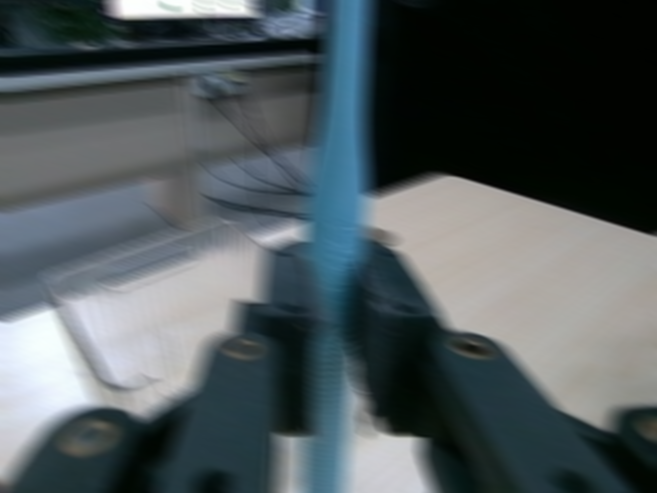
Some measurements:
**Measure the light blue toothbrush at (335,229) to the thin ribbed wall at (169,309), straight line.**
around 0.212 m

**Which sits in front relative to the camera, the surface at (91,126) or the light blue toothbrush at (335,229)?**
the light blue toothbrush at (335,229)

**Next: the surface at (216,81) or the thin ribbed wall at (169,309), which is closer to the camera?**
the thin ribbed wall at (169,309)

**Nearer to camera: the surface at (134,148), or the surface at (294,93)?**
the surface at (134,148)

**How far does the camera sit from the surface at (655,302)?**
around 0.411 m

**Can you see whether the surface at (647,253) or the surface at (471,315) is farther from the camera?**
the surface at (647,253)

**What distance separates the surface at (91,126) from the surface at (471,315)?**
around 1.416 m

